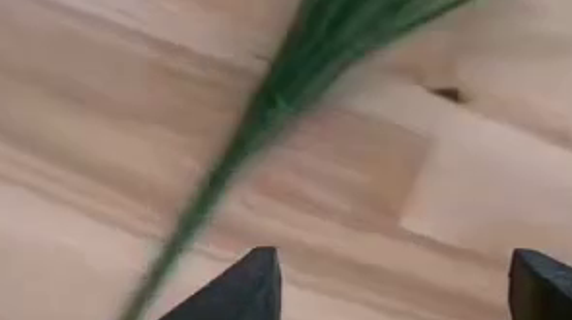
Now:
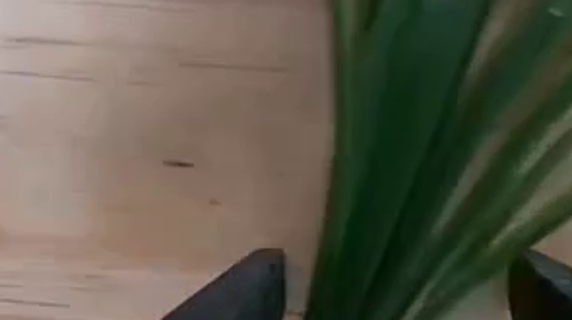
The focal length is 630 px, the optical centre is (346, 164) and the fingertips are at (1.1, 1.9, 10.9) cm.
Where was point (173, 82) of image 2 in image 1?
out of view
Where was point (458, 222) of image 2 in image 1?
[379, 13]
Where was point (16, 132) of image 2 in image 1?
out of view
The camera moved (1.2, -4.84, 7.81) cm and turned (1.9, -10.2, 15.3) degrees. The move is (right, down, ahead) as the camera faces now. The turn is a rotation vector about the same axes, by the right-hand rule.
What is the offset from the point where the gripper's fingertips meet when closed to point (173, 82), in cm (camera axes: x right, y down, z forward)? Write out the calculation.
Same point in image 1: out of view, so can't triangulate
Depth ≈ 9.9 cm
Right of the camera = (x − centre x) × depth ÷ focal length = (173 − 346) × 9.9 ÷ 630 = -2.7 cm
Down from the camera = (y − centre y) × depth ÷ focal length = (82 − 164) × 9.9 ÷ 630 = -1.3 cm
From the fingertips = (right, down, depth) − fingertips = (-2.7, -1.3, 9.9) − (1.1, 1.9, 10.9) = (-3.8, -3.2, -1.0) cm
Is that point where the fingertips would close? no
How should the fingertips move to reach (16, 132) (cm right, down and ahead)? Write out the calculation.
Same point in image 1: out of view, so can't triangulate
Depth ≈ 10.2 cm
Right of the camera = (x − centre x) × depth ÷ focal length = (16 − 346) × 10.2 ÷ 630 = -5.3 cm
Down from the camera = (y − centre y) × depth ÷ focal length = (132 − 164) × 10.2 ÷ 630 = -0.5 cm
From the fingertips = (right, down, depth) − fingertips = (-5.3, -0.5, 10.2) − (1.1, 1.9, 10.9) = (-6.4, -2.4, -0.7) cm
Is that point where the fingertips would close? no
